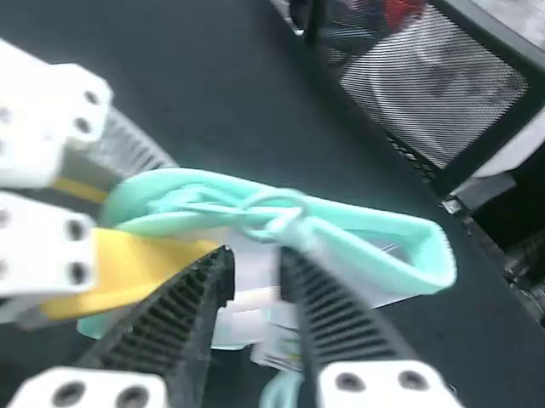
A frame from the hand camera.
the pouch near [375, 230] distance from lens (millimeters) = 161
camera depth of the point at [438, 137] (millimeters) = 568
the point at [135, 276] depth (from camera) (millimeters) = 115
